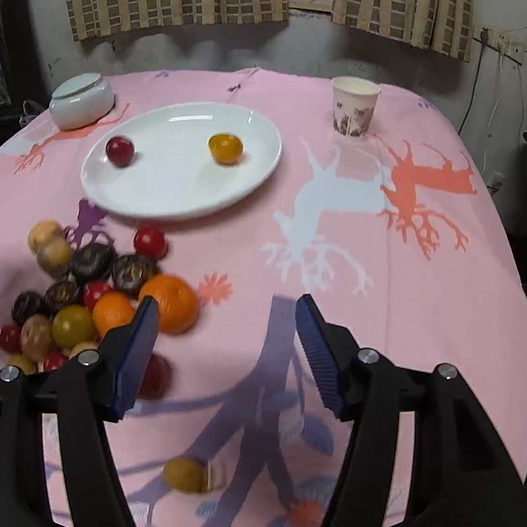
Right or left? Which way must the red fruit near (119, 150) be moved for it to appear horizontally centred in the photo?
right
right or left: where does the red fruit near (119, 150) have to go to get to the orange fruit near (226, 148)?
right
Would the gripper, opening to 3 cm, be too small for the orange fruit near (226, 148)? Reply YES or NO.
YES
